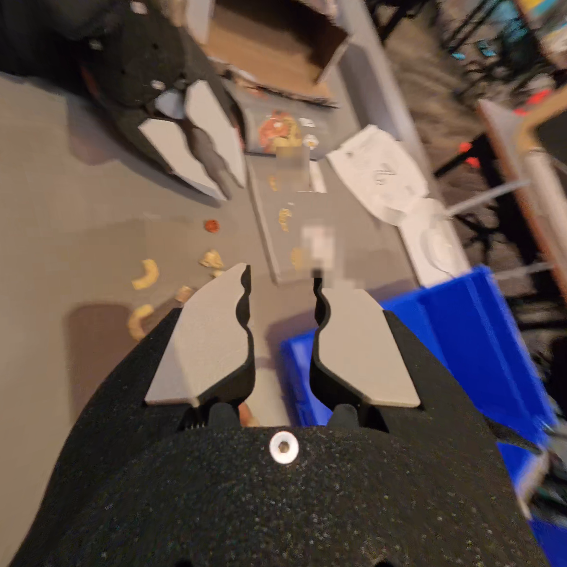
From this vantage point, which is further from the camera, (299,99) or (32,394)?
(299,99)

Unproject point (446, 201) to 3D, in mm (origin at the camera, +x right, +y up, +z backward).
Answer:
(1514, 762, -2212)

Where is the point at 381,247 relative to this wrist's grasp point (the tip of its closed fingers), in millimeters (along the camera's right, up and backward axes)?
(162, 49, -251)

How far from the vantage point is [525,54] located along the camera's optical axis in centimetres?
288.9

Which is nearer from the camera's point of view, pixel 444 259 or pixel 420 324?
pixel 420 324

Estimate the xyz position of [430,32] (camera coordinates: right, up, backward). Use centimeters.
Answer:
(209.4, 357.2, -338.4)

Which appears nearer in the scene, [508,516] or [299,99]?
[508,516]

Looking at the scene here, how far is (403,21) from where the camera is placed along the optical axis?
3.017 meters

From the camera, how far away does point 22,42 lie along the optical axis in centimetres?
19.9

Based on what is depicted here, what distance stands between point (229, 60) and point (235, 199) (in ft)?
0.762

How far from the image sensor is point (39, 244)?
202mm

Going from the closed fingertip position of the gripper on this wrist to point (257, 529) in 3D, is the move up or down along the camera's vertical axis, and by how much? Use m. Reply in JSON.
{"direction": "down", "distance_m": 0.050}

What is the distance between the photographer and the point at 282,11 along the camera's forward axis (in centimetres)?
44.3

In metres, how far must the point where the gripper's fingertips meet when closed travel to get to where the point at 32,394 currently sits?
0.211

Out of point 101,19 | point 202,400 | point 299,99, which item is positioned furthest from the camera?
point 299,99

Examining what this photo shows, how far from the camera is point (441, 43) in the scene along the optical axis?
344.3cm

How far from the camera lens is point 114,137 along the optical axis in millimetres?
253

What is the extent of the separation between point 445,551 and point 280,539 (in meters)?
0.026

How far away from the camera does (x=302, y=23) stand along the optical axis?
1.505 ft

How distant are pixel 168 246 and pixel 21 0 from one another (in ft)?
0.674

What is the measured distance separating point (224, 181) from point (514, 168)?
160.2 centimetres

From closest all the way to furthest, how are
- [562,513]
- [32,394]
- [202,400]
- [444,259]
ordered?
[202,400] → [32,394] → [444,259] → [562,513]

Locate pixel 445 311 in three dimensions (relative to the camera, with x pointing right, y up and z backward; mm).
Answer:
(252, -43, -371)

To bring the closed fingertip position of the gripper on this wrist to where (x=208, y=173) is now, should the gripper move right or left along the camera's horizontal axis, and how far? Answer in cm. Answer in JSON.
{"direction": "left", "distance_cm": 9.1}

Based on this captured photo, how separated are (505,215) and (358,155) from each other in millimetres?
1567

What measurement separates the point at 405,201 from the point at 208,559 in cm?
50.6

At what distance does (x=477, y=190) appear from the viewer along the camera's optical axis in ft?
8.428
